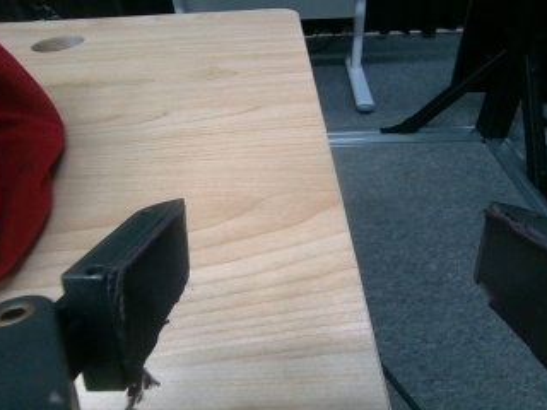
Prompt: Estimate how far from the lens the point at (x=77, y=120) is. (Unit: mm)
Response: 264 mm

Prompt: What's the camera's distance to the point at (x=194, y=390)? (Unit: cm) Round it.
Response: 12 cm

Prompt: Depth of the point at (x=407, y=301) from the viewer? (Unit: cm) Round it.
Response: 81 cm

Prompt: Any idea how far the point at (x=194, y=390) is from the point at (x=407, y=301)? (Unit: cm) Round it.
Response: 78 cm

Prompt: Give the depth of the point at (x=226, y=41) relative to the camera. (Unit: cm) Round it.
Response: 37 cm

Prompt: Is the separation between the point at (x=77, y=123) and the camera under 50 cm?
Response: Yes

